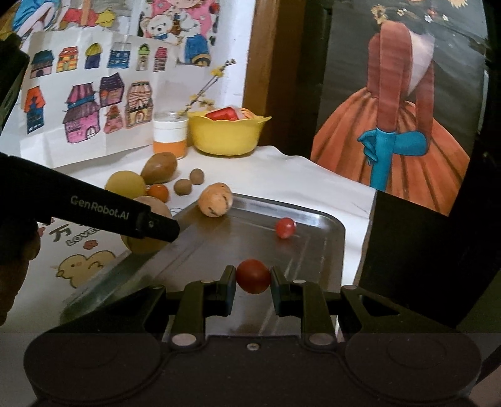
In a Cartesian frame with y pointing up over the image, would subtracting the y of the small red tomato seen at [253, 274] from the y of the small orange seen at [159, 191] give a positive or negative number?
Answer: Positive
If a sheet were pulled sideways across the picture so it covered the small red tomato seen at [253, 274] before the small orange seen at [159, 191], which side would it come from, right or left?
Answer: Right
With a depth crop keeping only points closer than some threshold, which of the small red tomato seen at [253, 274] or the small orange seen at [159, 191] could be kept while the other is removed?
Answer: The small red tomato
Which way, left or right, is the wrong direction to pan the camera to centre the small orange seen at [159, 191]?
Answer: Right
